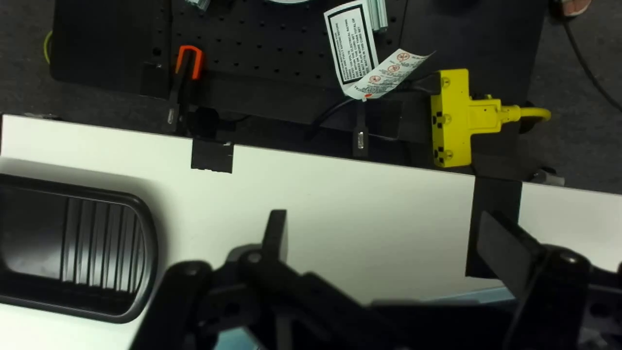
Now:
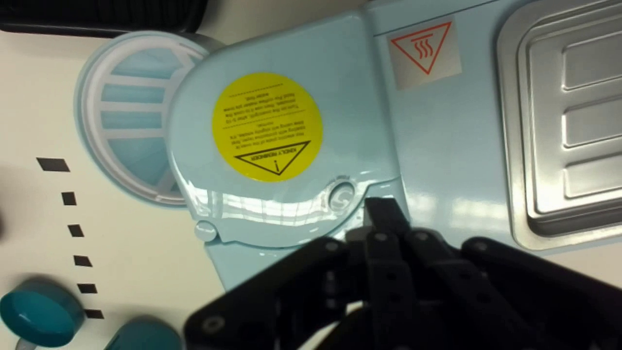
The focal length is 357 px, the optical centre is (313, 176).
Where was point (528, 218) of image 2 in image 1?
out of view
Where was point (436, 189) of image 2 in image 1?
out of view
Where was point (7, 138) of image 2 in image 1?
out of view
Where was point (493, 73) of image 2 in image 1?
out of view
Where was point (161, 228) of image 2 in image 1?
out of view
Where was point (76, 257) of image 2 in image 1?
out of view
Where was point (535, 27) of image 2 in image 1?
out of view
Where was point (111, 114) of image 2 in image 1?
out of view
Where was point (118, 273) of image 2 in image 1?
out of view
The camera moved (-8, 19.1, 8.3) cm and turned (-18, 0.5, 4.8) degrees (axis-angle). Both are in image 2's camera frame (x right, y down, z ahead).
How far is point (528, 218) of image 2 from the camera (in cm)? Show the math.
Match in image 1: out of view, so can't triangulate
Depth by eye ≈ 22.7 cm
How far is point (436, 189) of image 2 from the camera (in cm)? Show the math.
Match in image 1: out of view, so can't triangulate
Depth by eye ≈ 21.8 cm
